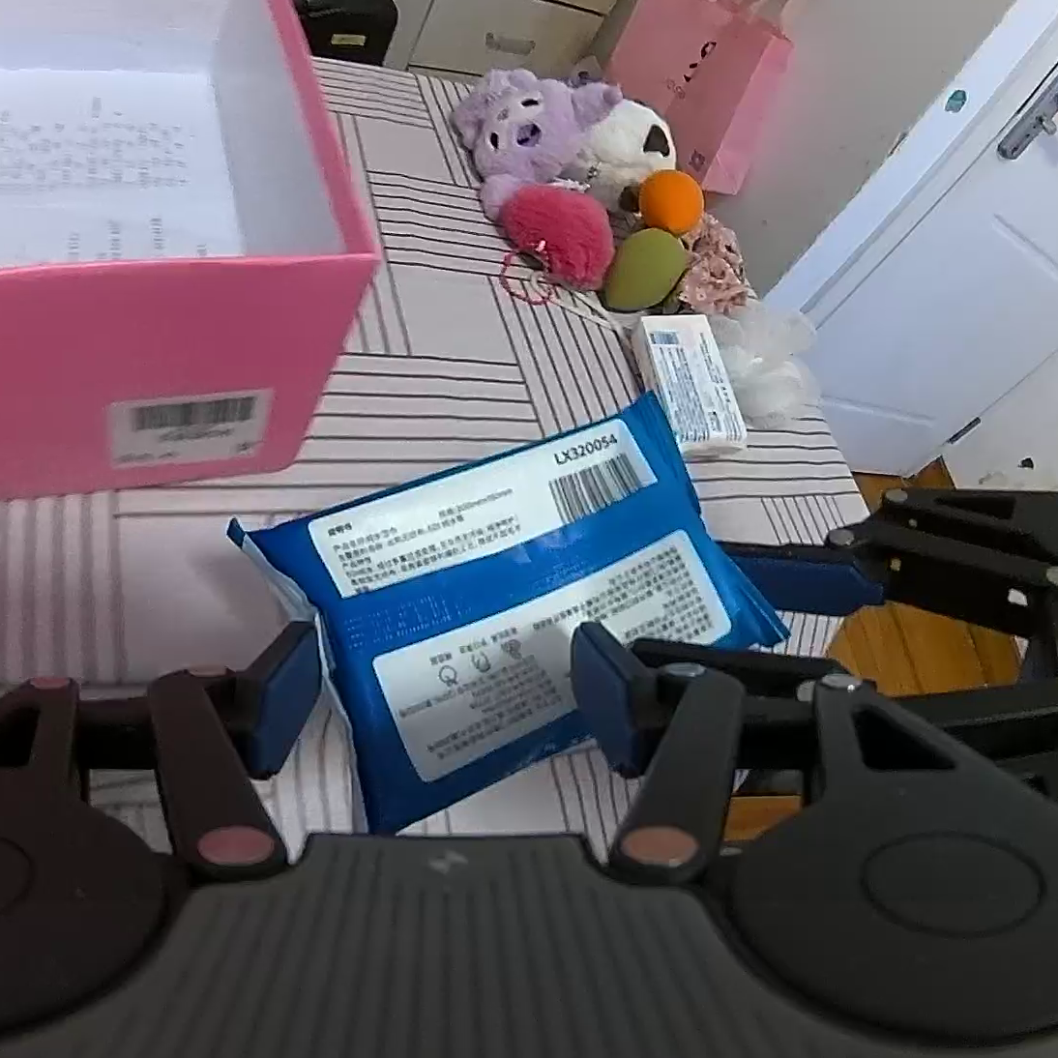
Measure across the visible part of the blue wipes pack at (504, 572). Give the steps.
True size ≈ 7.5 cm
Endpoints: (456, 468), (582, 741)
Size in the image = √((582 − 456)² + (741 − 468)²) = 301 px
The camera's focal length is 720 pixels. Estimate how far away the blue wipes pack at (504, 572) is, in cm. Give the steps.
Distance from the camera = focal length × true size ÷ size in the image = 720 × 7.5 ÷ 301 = 17.9 cm
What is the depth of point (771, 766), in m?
0.090
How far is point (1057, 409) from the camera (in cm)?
121.4
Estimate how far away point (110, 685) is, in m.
0.201
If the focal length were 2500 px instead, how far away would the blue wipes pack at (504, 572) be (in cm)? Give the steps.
Distance from the camera = focal length × true size ÷ size in the image = 2500 × 7.5 ÷ 301 = 62.3 cm
